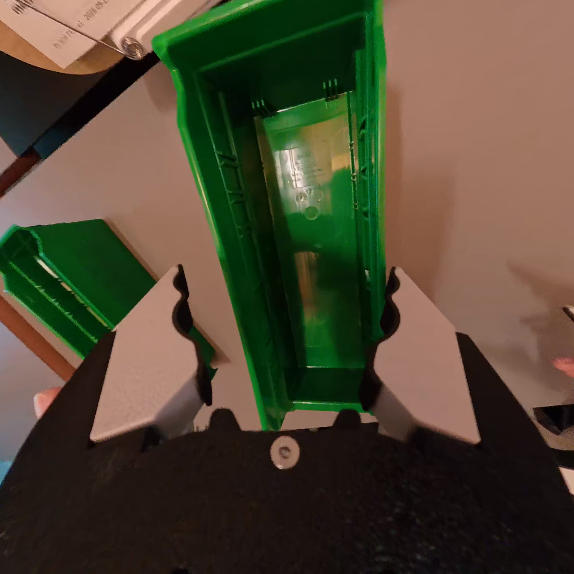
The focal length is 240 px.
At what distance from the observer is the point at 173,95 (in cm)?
25.5

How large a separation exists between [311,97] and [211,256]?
223mm

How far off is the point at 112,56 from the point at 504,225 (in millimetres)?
375

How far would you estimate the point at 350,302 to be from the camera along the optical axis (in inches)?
9.17

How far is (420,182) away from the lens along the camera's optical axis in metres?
0.249

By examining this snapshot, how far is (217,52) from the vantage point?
0.129 metres

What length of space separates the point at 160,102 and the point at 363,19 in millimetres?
234

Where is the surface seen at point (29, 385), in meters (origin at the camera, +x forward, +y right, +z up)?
(0.562, -0.602, -0.231)

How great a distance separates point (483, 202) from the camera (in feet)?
0.807

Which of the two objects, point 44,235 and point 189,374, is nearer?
point 189,374

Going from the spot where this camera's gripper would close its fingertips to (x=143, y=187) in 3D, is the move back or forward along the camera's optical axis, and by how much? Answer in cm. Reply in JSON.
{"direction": "forward", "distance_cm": 15.7}

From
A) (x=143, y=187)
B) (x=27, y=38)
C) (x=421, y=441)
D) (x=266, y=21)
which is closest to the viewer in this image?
(x=421, y=441)

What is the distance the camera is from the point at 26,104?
0.288 m

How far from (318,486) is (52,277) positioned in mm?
443

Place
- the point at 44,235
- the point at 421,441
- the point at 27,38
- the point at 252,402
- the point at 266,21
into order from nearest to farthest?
the point at 421,441 → the point at 266,21 → the point at 27,38 → the point at 44,235 → the point at 252,402

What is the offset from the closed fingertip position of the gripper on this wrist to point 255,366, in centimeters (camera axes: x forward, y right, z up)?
(3.5, -2.4, -7.6)

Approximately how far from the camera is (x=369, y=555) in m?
0.038

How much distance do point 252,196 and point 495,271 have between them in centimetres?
28.3

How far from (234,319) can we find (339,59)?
0.324 m

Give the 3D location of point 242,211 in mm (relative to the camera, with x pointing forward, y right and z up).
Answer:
(175, -33, 55)

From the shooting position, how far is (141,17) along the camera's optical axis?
143 millimetres

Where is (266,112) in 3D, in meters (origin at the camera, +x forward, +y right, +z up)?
(0.193, -0.016, 0.139)

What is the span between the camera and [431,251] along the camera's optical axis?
278 mm

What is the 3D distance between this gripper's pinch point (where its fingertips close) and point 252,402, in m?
0.402

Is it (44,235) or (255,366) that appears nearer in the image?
(255,366)

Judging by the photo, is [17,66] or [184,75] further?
[17,66]

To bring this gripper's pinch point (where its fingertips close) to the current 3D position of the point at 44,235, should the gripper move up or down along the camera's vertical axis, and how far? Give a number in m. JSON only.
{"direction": "up", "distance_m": 0.043}
